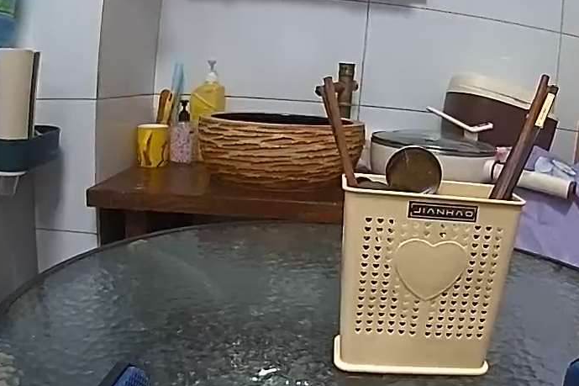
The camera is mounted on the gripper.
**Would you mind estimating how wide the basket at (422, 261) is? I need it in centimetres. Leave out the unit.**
13.1

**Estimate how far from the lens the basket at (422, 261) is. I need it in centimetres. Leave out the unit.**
39.4

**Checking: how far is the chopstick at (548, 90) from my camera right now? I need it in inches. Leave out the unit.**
16.7

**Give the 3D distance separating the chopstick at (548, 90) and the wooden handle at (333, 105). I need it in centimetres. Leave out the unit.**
18.9

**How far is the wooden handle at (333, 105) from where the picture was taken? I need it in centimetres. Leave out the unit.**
42.8

